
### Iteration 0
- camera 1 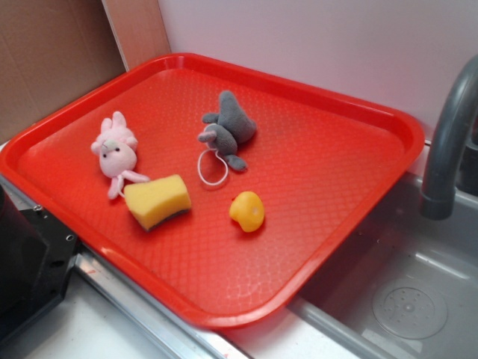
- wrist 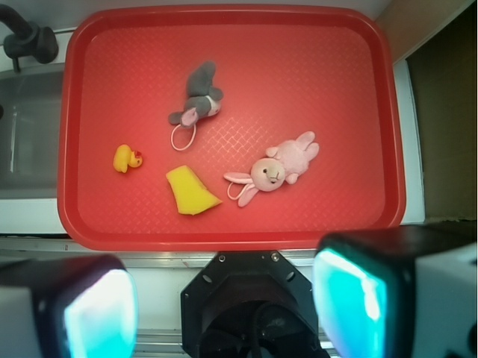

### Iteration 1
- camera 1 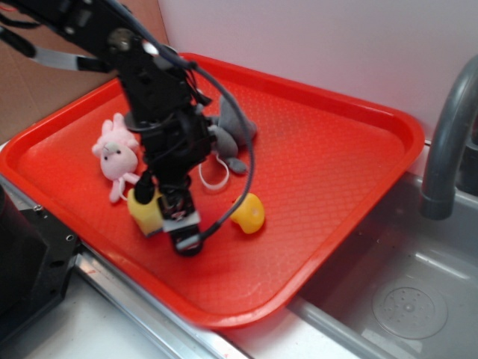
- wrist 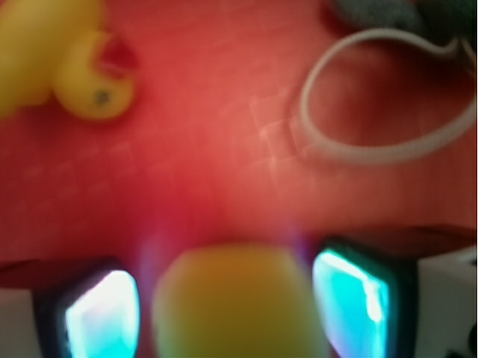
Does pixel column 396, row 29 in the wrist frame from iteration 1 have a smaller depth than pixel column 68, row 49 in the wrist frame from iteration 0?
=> yes
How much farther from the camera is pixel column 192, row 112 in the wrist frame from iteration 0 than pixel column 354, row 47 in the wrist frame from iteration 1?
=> 7.3in
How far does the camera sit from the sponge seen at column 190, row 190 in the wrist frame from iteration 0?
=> approx. 10.3in
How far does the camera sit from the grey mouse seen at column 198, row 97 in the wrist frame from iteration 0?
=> approx. 10.2in
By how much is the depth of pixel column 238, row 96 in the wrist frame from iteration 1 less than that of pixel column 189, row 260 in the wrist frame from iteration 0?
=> 8.3in
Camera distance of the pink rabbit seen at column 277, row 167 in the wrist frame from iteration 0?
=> approx. 10.1in
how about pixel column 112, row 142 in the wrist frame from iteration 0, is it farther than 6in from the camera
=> yes
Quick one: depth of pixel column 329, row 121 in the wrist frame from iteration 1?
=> approx. 2.7in
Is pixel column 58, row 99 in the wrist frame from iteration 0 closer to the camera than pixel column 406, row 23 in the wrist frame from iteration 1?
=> no
